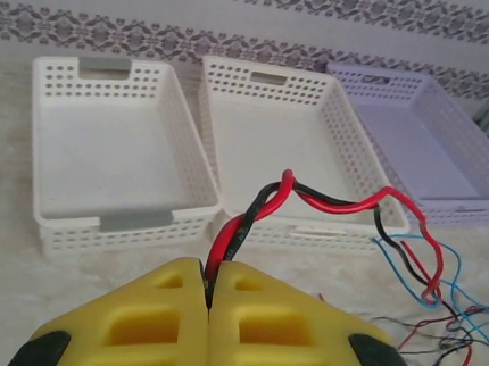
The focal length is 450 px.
1. Given a 50 cm finger opening, is the white basket at (124, 177) narrow enough? Yes or no?
yes
2. Measured against the white basket at (124, 177), does the purple basket at (437, 157) sit left or right in the frame?
right
